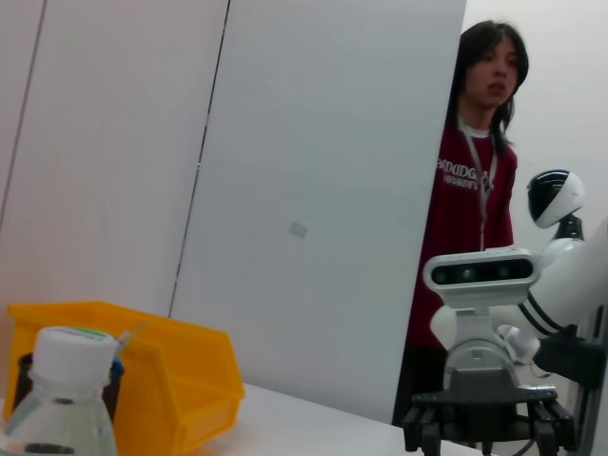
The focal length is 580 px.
Question: Find the real distance, not the image one, between the spot at column 184, row 168 and the maroon shirt at column 475, row 189. Measure in metres.
Answer: About 0.660 m.

Question: how far is the white wall panel at column 313, row 189 from the spot at column 268, row 392 in real life
Measure in metres.
Answer: About 0.331 m.

Question: What's the depth of the white wall panel at column 313, row 189 in this frame, in metres?
Answer: About 0.959 m.

